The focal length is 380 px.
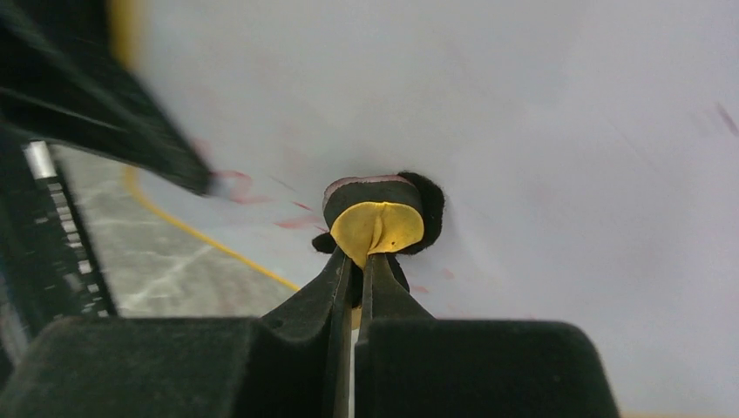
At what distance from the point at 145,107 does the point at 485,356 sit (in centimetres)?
15.1

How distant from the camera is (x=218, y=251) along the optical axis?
0.311 meters

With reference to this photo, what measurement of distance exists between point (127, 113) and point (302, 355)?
138mm

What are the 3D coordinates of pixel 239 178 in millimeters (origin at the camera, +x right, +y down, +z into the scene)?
(-61, -13, 167)

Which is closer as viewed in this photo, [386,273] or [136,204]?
[386,273]

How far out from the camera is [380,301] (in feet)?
0.289

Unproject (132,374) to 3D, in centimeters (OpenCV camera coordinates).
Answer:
(-2.0, 1.4, 3.0)

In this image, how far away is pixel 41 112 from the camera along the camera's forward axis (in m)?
0.149

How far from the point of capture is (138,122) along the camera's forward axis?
0.468 feet

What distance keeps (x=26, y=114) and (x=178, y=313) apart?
0.203 m

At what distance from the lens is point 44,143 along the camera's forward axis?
1.001ft

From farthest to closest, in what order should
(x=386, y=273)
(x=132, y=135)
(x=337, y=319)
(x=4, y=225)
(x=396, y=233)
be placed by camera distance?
(x=4, y=225) → (x=132, y=135) → (x=396, y=233) → (x=386, y=273) → (x=337, y=319)

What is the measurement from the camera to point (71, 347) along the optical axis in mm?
32

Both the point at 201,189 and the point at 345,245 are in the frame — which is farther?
the point at 201,189

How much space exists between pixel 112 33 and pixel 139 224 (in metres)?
0.224

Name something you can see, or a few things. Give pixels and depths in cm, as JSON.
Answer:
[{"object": "yellow eraser", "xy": [376, 225], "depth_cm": 12.7}]

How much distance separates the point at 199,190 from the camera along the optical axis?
0.560 feet

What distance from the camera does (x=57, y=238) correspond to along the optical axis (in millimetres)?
303
